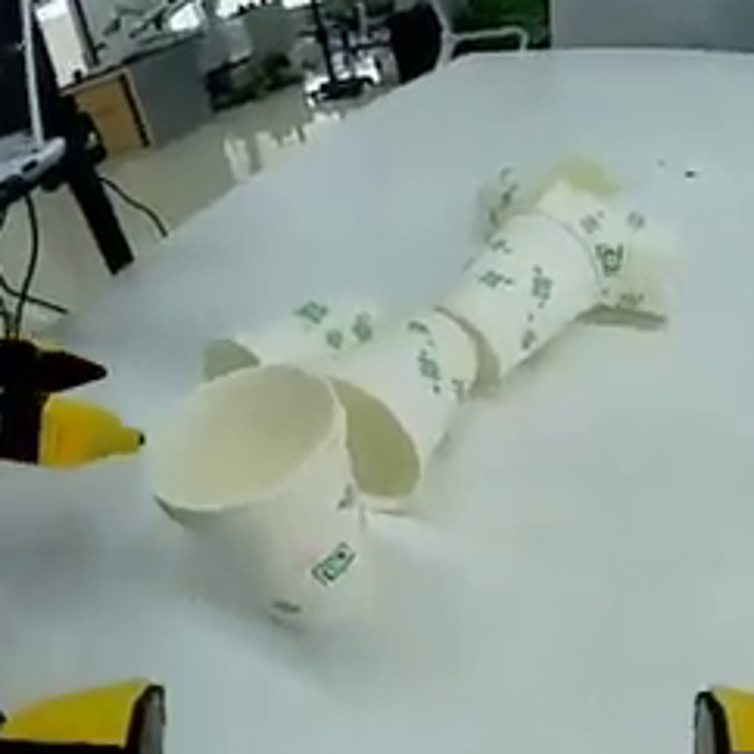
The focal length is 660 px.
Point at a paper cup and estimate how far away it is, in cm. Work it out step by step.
Location: (250, 468)
Edges: (232, 374), (283, 621)
Apparent size = sqrt((283 - 232)^2 + (621 - 374)^2) = 252 px
Physical size: about 10.2 cm
Distance = focal length * physical size / apparent size = 660 * 10.2 / 252 = 26.7 cm
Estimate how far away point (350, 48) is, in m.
4.68
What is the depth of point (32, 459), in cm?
24.1
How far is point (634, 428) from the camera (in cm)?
31.3
